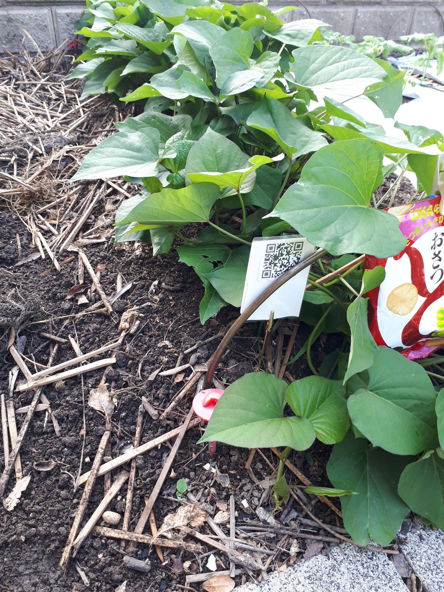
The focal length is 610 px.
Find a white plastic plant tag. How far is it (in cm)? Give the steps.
Position in the image: (271, 269)
Endpoints: (266, 319), (284, 236)
Span in the image = √((284 − 266)² + (319 − 236)²) = 85 px
True span ≈ 9.9 cm
Distance from the camera = focal length × true span ÷ span in the image = 610 × 9.9 ÷ 85 = 71.0 cm
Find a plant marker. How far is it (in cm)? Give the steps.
Position in the image: (207, 408)
Endpoints: (206, 388), (210, 458)
Span in the image = √((210 − 206)² + (458 − 388)²) = 70 px
True span ≈ 8.0 cm
Distance from the camera = focal length × true span ÷ span in the image = 610 × 8.0 ÷ 70 = 69.7 cm
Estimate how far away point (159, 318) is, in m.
0.831
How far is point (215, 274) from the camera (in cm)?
76.1
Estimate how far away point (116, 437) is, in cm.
73.4
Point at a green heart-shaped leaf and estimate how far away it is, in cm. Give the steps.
Position in the image: (341, 202)
Endpoints: (312, 157), (379, 256)
Span in the image = √((379 − 312)² + (256 − 157)²) = 120 px
True span ≈ 12.7 cm
Distance from the camera = focal length × true span ÷ span in the image = 610 × 12.7 ÷ 120 = 64.6 cm
